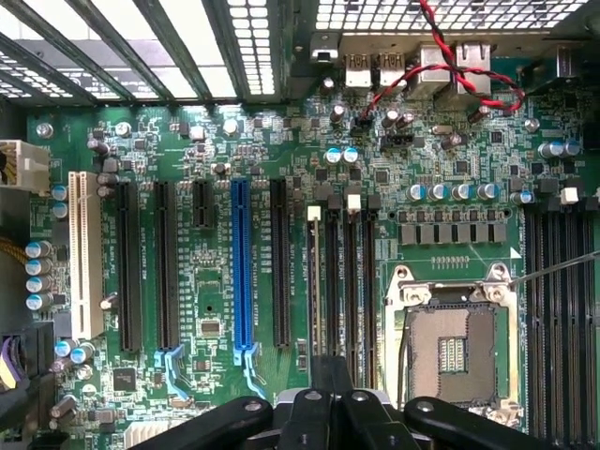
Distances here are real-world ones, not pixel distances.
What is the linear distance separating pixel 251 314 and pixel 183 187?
7.9 centimetres

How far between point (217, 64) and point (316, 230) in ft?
0.304

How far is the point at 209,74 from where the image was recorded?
0.557 ft

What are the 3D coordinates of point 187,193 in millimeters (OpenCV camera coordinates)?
(-61, -20, 203)

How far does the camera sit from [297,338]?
20.5cm

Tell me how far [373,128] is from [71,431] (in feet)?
0.774

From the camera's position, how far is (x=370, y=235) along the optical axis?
0.662ft

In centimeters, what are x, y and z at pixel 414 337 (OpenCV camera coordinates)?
(6.5, 6.0, 20.6)

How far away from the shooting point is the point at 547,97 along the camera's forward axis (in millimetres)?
210

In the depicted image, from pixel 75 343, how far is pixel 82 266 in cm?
4.5

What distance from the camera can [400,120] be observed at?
0.199 m

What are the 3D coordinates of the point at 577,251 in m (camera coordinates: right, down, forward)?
(0.159, 0.013, 0.208)

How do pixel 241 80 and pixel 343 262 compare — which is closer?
pixel 241 80

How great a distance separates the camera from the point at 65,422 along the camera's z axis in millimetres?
195

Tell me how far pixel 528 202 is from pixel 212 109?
0.603 ft

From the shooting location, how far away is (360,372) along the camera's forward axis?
0.204 metres

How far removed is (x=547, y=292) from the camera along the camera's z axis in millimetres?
209

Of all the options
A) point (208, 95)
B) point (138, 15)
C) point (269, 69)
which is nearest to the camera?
point (138, 15)

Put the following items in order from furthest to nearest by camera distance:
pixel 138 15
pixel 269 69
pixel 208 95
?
pixel 208 95
pixel 269 69
pixel 138 15

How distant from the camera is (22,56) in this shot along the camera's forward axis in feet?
0.479

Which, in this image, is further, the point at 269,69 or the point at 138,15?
the point at 269,69

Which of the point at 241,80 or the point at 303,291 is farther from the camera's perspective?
the point at 303,291

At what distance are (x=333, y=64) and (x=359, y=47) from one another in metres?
0.018
